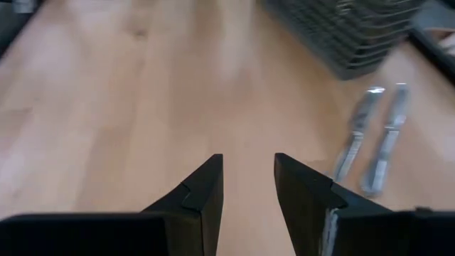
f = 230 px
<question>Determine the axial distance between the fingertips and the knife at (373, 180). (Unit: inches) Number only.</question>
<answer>4.9</answer>
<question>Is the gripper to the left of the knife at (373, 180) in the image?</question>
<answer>Yes.</answer>
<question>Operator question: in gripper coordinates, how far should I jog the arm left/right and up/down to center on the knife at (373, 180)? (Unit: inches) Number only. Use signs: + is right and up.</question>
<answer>(6.0, -3.5)</answer>
